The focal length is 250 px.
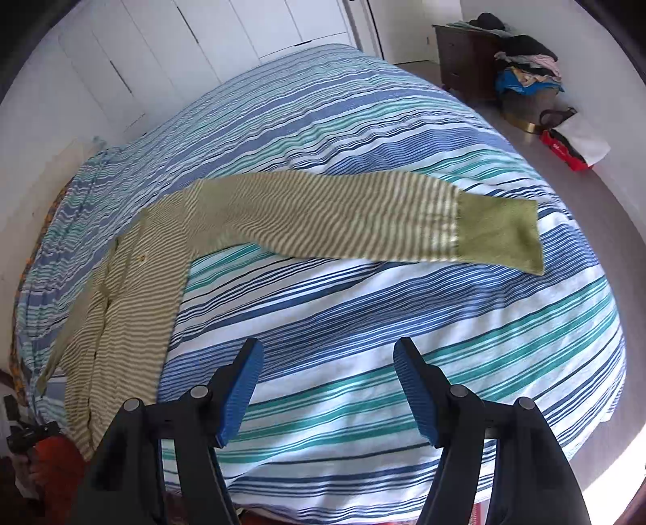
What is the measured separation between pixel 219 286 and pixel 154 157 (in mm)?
881

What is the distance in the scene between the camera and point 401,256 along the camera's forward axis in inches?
8.72

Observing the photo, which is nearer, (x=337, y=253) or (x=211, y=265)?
(x=337, y=253)

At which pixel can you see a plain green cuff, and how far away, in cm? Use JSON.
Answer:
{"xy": [501, 232], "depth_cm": 19.8}

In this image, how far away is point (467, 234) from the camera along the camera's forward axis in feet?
0.690

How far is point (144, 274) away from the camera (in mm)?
330

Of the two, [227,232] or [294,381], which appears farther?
[227,232]

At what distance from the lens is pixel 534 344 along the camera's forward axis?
145 mm

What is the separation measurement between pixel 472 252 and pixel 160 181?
0.739m

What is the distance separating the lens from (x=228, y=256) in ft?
0.963

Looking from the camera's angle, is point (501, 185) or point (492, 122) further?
point (492, 122)

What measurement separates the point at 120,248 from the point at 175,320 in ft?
1.191

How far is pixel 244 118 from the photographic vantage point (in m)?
0.557

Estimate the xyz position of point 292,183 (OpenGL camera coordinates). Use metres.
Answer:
(-0.052, 0.128, -0.325)

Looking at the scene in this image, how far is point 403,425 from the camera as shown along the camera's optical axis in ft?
0.476

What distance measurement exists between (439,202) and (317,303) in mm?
162

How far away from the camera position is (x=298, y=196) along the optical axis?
1.007 ft

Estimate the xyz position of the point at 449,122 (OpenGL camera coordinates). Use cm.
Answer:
(19.7, 25.5, -32.2)
